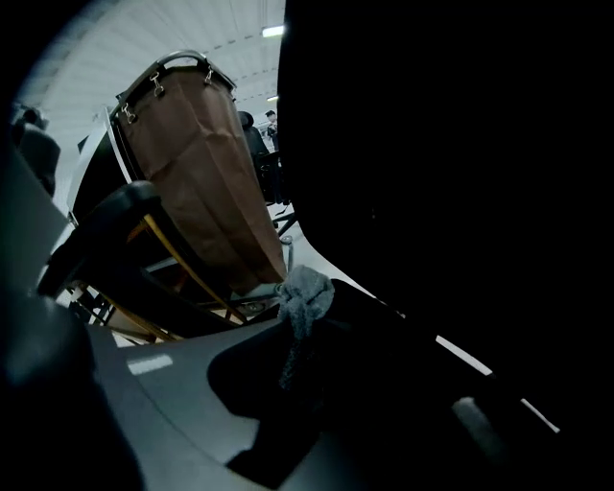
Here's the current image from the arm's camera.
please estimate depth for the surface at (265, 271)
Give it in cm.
62.0 cm, roughly.
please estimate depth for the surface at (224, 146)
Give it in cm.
36.0 cm, roughly.
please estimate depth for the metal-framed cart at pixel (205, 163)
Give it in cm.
32.3 cm, roughly.
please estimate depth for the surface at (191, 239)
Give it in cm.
42.5 cm, roughly.
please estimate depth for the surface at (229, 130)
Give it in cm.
37.6 cm, roughly.
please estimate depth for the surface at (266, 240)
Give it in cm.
57.3 cm, roughly.
